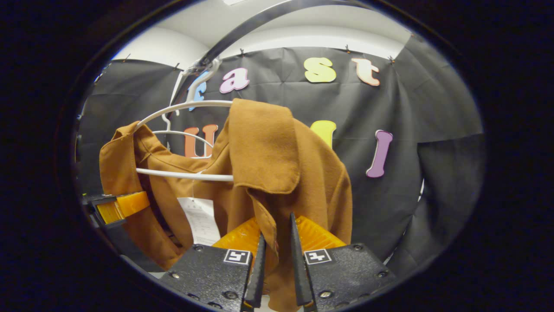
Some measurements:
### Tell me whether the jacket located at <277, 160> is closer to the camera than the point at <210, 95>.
yes

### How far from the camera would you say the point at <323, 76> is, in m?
0.682 metres

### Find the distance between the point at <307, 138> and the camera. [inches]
5.4 inches

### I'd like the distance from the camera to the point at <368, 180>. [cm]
63.4 centimetres

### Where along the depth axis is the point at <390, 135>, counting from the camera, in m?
0.589 metres

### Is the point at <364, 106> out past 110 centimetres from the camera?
no

